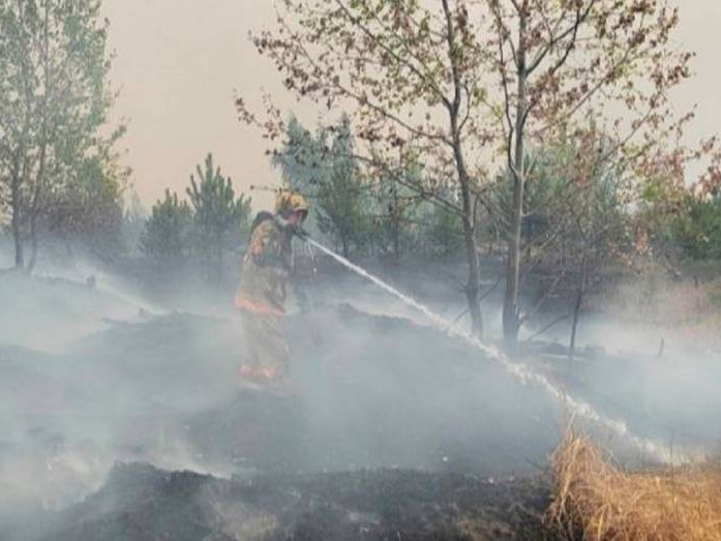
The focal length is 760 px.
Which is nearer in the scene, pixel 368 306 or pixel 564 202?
pixel 564 202

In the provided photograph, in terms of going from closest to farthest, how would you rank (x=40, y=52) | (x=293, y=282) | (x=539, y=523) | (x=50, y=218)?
1. (x=539, y=523)
2. (x=293, y=282)
3. (x=40, y=52)
4. (x=50, y=218)

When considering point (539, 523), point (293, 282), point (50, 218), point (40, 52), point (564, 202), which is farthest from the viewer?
point (50, 218)

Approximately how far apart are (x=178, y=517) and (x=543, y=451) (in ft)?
14.9

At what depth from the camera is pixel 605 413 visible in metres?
9.37

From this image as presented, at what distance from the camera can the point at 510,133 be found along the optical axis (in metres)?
10.6

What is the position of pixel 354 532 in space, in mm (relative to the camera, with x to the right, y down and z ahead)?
(-39, 1604, 4681)

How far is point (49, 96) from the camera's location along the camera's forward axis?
67.9 feet

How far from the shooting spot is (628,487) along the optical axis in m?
5.02

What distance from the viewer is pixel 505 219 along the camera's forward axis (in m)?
11.8

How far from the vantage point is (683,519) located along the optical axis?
186 inches

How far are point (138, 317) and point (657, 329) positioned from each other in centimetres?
1451

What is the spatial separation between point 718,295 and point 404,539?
863 inches

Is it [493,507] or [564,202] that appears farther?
[564,202]

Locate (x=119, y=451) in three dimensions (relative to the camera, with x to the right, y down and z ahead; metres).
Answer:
(-2.42, 1.82, 7.59)

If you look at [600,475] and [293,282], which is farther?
[293,282]

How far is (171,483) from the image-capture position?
201 inches

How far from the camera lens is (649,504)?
4848 millimetres

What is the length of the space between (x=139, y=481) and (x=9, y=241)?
3370 cm

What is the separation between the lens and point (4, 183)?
20.9m

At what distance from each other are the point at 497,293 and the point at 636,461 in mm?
20837

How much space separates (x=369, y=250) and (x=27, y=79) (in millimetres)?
16643

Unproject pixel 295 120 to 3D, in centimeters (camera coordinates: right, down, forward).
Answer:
(-438, -1007, 5113)
